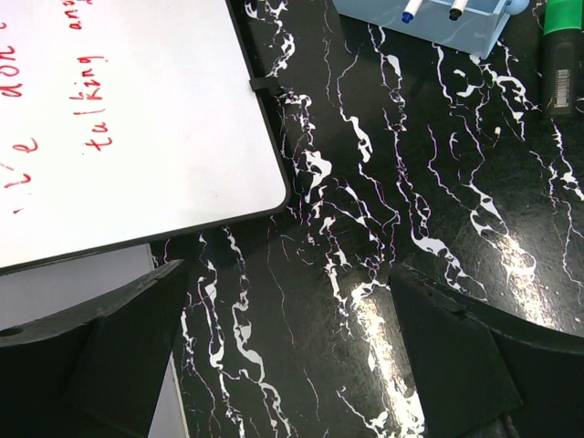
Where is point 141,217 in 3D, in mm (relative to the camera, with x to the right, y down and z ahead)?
(-134, -4, 313)

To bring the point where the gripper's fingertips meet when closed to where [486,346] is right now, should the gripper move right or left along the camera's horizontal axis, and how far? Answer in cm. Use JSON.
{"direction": "right", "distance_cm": 4.4}

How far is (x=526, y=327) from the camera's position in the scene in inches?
3.19

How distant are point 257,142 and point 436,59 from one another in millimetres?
197

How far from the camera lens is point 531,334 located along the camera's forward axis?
7.4 centimetres

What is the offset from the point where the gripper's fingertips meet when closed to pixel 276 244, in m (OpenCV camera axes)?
(-0.017, 0.004, 0.242)

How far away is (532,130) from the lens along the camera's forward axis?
0.32 metres

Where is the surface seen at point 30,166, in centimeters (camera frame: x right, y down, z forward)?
(-22.5, -4.8, 30.1)

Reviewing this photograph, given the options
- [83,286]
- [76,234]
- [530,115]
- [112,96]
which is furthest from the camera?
[83,286]

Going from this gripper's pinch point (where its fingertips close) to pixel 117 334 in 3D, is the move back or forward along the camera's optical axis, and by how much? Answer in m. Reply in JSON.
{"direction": "back", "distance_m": 0.059}

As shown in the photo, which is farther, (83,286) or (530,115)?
(83,286)

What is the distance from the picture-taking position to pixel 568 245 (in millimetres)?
300

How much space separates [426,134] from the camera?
0.35 meters

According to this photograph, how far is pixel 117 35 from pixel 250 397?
1.336 ft

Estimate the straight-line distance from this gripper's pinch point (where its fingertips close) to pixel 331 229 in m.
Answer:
0.23

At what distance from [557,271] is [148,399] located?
1.089 ft

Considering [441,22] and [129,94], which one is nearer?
[441,22]

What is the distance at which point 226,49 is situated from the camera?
0.39 m

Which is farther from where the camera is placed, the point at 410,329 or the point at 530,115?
the point at 530,115

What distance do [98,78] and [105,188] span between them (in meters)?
0.12

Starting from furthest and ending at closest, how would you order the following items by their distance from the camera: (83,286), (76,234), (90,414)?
(83,286), (76,234), (90,414)

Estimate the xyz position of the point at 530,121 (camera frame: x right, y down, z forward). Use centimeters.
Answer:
(21.5, -9.1, 31.8)

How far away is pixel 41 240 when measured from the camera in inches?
11.25

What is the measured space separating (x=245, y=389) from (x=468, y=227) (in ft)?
0.93

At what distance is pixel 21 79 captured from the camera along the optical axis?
0.32m

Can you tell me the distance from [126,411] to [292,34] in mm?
417

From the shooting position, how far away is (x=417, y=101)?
1.164ft
